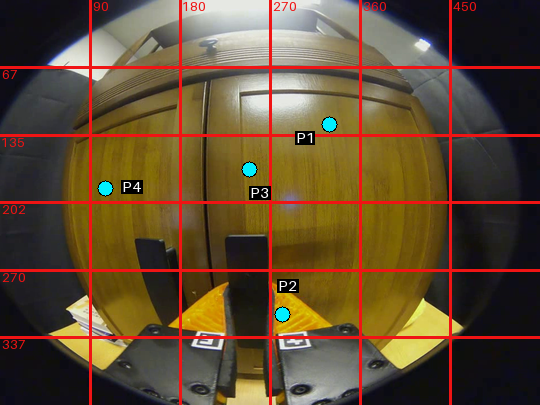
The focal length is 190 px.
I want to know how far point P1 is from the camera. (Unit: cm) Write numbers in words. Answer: fifteen centimetres
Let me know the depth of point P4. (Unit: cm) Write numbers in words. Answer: fifteen centimetres
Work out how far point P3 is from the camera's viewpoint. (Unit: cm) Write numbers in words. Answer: fifteen centimetres
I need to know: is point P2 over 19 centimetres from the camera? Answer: no
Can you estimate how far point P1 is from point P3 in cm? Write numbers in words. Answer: nine centimetres
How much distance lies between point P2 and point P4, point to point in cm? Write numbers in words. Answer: twenty-three centimetres
